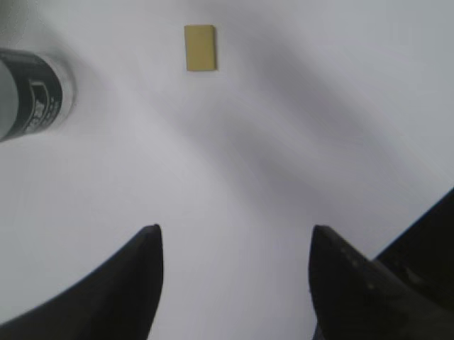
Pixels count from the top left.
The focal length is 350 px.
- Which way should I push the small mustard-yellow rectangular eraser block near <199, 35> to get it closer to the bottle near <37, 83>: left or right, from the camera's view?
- Left.
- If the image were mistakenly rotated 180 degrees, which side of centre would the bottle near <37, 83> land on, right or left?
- Right.
